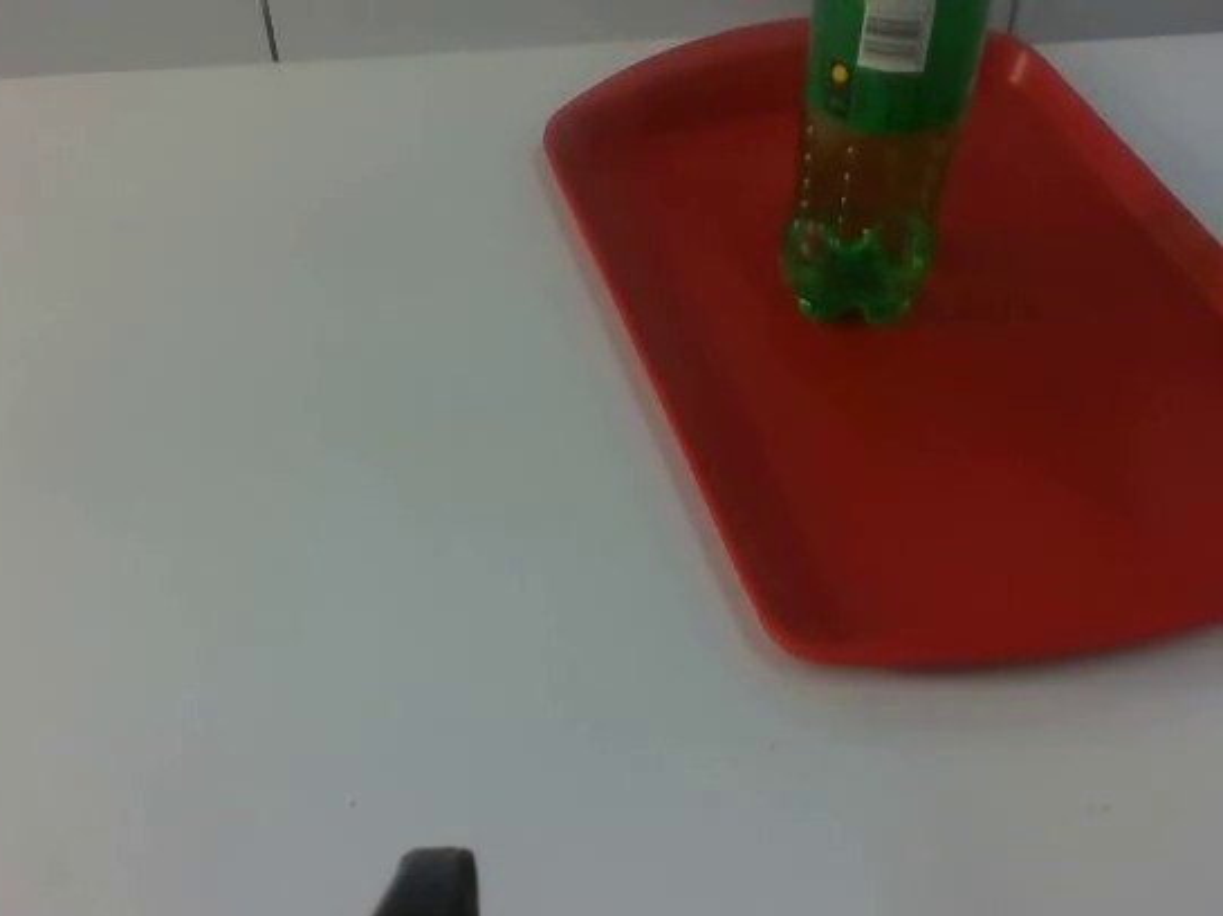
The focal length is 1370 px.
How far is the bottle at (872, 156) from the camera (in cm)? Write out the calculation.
True span: about 5.5 cm
Endpoints: (803, 148), (947, 165)
Apparent span = sqrt((947 - 803)^2 + (165 - 148)^2) = 145 px
Distance from the camera = focal length * true span / apparent span = 1370 * 5.5 / 145 = 52.0 cm
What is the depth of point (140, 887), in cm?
42.9
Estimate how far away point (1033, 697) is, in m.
0.464
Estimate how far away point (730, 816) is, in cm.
43.8
